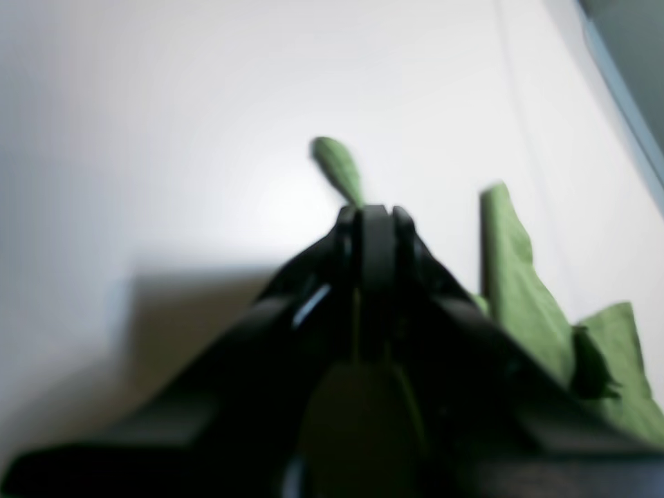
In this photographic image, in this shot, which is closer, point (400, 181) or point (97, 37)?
point (97, 37)

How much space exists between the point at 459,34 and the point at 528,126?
116 millimetres

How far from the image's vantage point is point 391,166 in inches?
10.51

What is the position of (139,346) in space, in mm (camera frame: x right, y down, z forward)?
(-82, 42, 168)

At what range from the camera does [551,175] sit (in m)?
0.372

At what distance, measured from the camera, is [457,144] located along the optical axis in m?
0.310

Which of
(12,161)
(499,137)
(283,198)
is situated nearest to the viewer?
(12,161)

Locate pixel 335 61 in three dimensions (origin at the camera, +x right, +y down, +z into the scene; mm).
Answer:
(3, -134, 269)

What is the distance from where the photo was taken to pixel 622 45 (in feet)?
1.765

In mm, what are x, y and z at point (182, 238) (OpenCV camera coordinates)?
(-71, -5, 189)

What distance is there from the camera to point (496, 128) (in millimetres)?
346

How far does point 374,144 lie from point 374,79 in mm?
57

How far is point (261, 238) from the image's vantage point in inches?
8.14

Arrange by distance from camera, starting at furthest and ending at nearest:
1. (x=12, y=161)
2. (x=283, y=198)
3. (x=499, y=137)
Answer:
1. (x=499, y=137)
2. (x=283, y=198)
3. (x=12, y=161)

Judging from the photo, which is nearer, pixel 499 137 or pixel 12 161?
pixel 12 161

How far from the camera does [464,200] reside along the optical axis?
0.968ft

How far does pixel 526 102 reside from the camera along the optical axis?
1.270 feet

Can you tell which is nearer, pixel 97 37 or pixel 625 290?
pixel 97 37

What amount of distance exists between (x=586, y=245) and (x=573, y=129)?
0.501ft

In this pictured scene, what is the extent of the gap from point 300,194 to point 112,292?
4.21 inches

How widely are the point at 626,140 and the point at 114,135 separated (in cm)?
62.9

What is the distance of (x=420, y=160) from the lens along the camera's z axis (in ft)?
0.929

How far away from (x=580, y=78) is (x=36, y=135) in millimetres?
587
